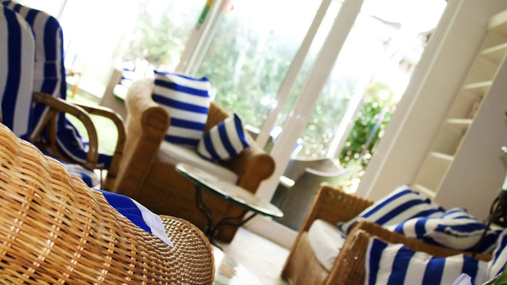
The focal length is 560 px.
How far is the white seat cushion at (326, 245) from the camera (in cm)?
296.9
